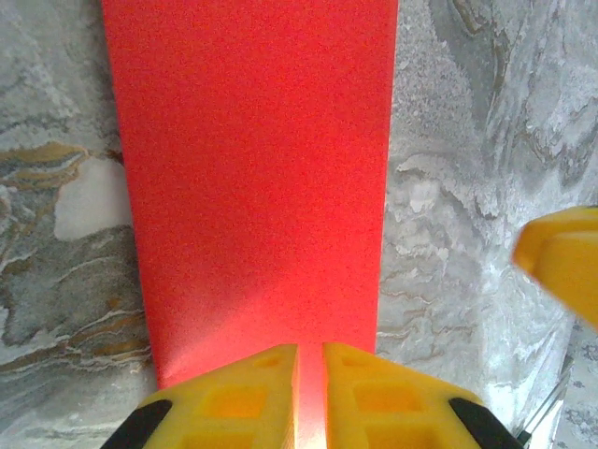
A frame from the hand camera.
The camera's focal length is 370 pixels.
1. Of the long bright red rectangle at (252,168) and pixel (491,383), which is a longer way from the camera? Use a full sentence.
Of the long bright red rectangle at (252,168) and pixel (491,383), the one with the larger depth is pixel (491,383).
2. From the camera, how far is pixel (61,97)? Use a full sentence.
The range from the camera to pixel (61,97) is 71mm.
3. Judging from the image, how far is pixel (206,100) from pixel (215,33)? Use a full sentence.
Pixel (215,33) lies at a distance from pixel (206,100) of about 15mm.
4. Looking at this photo, what's the depth of pixel (60,144)? Use a full sentence.
In this image, the depth of pixel (60,144) is roughly 73mm.
5. Estimate the distance between the camera and pixel (215,33). Use a full sentence.
Pixel (215,33) appears at a camera distance of 82mm.
6. If I'm looking through this camera, how far away is pixel (121,226)? Use a full sentence.
Pixel (121,226) sits 84mm from the camera.
7. Tell me the distance from the viewpoint to pixel (206,100). Use a full sentence.
In this image, the depth of pixel (206,100) is roughly 84mm.
